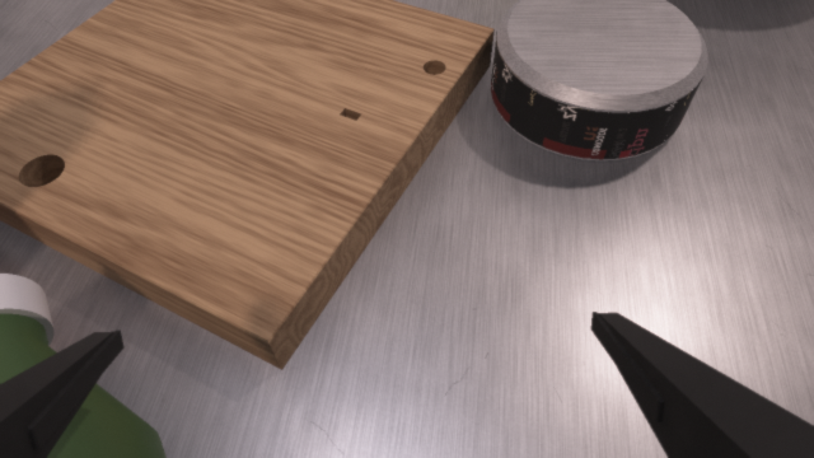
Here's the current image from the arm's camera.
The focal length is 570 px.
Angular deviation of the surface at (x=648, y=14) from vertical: 90 degrees
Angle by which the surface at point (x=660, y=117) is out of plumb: 0 degrees
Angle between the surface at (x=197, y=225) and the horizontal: 0 degrees
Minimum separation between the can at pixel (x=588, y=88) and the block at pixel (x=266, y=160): 0.005 metres
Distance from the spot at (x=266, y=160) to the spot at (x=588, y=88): 0.123 metres
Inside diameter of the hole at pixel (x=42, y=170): 0.016 metres
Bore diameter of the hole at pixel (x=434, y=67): 0.010 metres
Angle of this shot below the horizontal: 54 degrees
